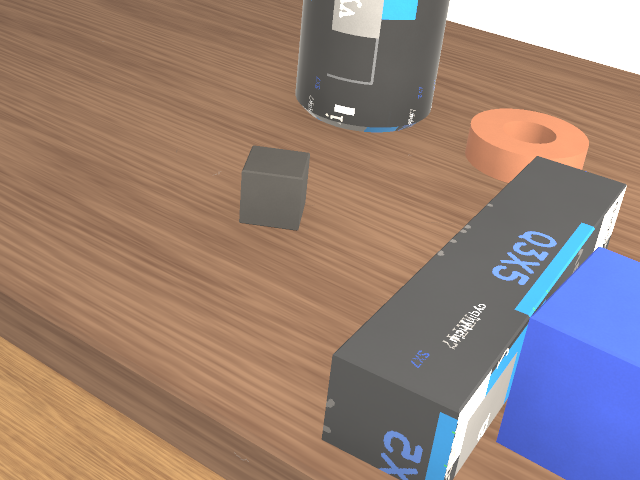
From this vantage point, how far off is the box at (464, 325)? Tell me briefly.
That's 30.6 centimetres.

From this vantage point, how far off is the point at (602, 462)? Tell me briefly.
That's 28.9 centimetres.

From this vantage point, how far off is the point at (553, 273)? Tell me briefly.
That's 34.1 centimetres.

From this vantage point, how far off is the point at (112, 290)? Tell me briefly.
That's 37.2 centimetres.

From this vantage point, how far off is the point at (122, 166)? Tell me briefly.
That's 47.0 centimetres.

